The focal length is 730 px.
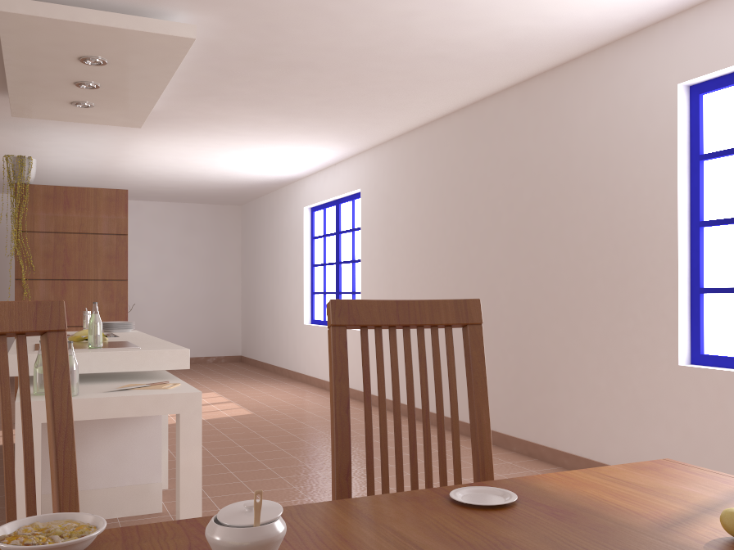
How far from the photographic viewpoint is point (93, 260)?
628 cm

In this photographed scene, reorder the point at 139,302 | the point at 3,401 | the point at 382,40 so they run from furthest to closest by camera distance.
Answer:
1. the point at 139,302
2. the point at 382,40
3. the point at 3,401

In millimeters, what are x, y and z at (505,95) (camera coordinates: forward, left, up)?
(5088, -967, 1251)

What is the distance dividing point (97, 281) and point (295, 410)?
2095 millimetres

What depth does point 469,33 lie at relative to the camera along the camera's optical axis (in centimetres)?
400

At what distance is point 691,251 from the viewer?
3.73m

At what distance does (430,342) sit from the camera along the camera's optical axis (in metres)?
6.01

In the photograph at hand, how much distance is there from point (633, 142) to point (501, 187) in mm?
1241

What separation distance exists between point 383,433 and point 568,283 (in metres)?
3.24

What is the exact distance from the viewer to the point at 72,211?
622cm

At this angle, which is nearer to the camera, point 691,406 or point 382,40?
point 691,406

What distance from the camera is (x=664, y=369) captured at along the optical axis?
377cm

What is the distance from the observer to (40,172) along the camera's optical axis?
846cm

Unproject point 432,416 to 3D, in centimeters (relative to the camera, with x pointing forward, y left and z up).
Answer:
(595, -54, -116)

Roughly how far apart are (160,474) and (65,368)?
8.10 feet

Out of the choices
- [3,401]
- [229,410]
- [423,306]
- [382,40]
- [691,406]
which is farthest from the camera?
[229,410]

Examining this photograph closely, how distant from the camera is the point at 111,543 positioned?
3.15ft

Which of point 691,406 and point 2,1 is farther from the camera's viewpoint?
point 691,406

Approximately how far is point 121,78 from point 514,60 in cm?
236

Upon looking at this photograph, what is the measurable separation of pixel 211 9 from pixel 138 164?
184 inches

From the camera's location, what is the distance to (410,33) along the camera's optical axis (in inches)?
157

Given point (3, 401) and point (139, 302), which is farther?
point (139, 302)

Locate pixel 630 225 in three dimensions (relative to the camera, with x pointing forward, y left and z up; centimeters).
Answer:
(400, -145, 27)
